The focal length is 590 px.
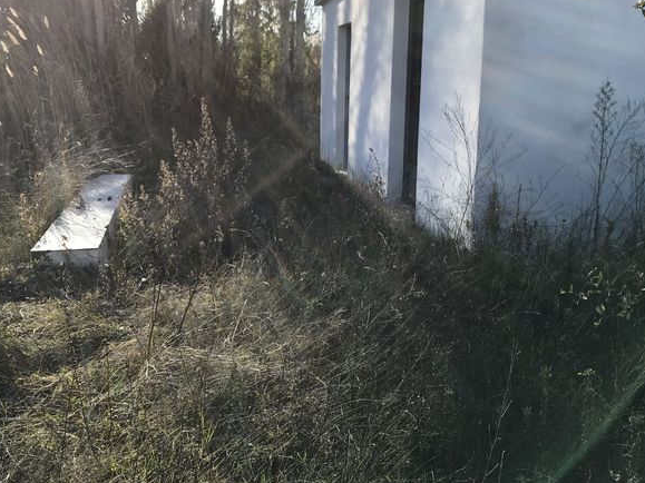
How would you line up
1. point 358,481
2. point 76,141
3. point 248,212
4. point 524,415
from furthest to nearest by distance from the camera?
point 76,141 > point 248,212 > point 524,415 > point 358,481

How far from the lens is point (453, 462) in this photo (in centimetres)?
249

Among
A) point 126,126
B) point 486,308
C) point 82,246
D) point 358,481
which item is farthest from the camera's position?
point 126,126

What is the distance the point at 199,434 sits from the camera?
2.44 m

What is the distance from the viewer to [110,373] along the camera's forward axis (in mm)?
2747

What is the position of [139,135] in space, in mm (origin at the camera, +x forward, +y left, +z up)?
(7975, 2532, 1475)

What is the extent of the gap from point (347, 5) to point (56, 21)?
4382 mm

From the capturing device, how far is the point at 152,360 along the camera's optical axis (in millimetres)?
2734

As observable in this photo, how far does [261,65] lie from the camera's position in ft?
47.8

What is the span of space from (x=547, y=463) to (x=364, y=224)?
258 cm

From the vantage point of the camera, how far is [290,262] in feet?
13.0

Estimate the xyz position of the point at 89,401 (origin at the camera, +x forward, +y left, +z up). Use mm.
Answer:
(2568, 1020, -699)

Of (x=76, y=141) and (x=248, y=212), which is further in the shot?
(x=76, y=141)

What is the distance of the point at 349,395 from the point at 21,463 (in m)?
1.34

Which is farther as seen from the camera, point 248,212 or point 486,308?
point 248,212

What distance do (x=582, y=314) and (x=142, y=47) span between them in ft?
29.4

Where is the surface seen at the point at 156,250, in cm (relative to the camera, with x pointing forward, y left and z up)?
(405, 116, -6)

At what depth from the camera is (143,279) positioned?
3.67 metres

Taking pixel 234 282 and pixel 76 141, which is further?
pixel 76 141

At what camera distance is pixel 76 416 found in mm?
2491

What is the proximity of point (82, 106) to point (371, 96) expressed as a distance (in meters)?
3.46

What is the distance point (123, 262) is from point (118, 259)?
0.25 meters

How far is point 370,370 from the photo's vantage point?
2.75 metres
